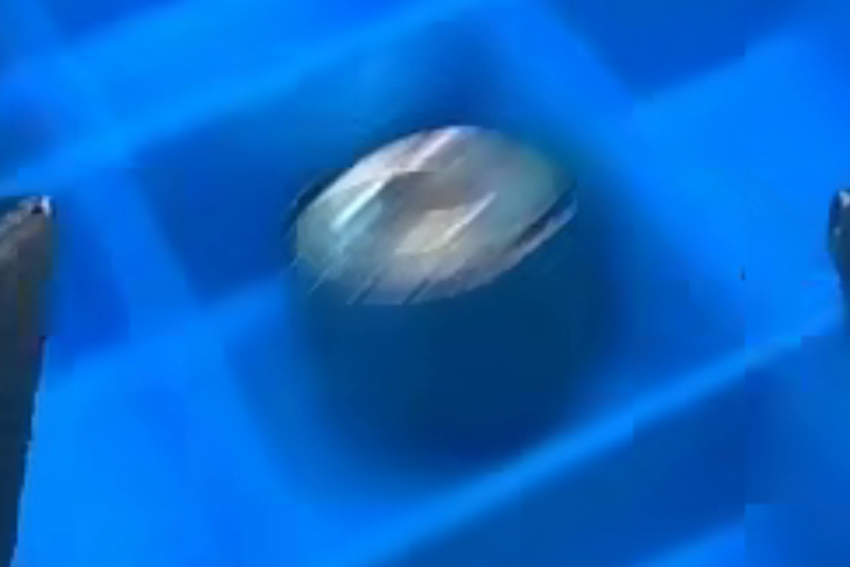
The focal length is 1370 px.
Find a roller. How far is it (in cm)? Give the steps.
Location: (428, 236)
Endpoints: (308, 343), (600, 246)
Size in the image = sqrt((600 - 308)^2 + (343 - 246)^2) = 308 px
Actual size ≈ 3.4 cm
Depth = focal length * actual size / size in the image = 1370 * 3.4 / 308 = 15.1 cm
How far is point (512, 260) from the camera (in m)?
0.15
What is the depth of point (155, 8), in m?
0.21
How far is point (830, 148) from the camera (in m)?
0.18
